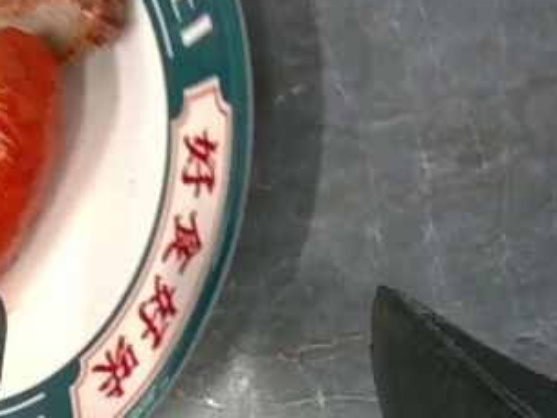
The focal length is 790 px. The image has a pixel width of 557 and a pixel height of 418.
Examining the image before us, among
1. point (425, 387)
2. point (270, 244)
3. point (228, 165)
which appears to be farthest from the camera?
point (270, 244)

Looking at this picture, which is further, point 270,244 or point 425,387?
point 270,244

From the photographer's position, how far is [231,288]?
192 millimetres

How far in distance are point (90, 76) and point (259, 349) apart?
0.264 ft

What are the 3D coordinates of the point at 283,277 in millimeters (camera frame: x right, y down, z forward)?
(1, 16, 188)

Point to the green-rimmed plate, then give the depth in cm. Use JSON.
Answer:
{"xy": [202, 193], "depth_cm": 17.4}

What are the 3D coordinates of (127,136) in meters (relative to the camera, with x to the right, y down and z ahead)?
(-0.038, -0.018, 0.193)

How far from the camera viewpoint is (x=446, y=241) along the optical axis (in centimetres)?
17.7

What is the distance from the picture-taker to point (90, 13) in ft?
0.607

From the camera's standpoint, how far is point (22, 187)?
0.595ft

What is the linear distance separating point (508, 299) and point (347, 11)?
0.073 m

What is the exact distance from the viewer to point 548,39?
0.559 ft

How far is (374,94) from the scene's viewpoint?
182 mm

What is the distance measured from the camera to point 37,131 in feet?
0.584

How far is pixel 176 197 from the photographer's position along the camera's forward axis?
0.182 meters

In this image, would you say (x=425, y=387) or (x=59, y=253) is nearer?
(x=425, y=387)

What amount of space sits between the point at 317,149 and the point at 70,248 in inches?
2.63

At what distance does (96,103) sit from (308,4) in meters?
0.058
